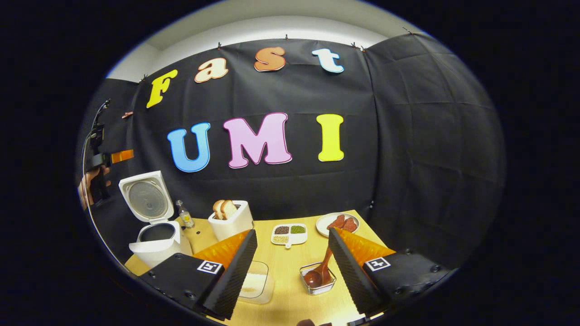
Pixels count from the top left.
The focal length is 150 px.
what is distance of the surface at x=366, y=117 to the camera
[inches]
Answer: approximately 31.3 inches
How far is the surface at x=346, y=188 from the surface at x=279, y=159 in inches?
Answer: approximately 18.3 inches
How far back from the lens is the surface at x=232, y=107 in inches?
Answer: approximately 27.7 inches
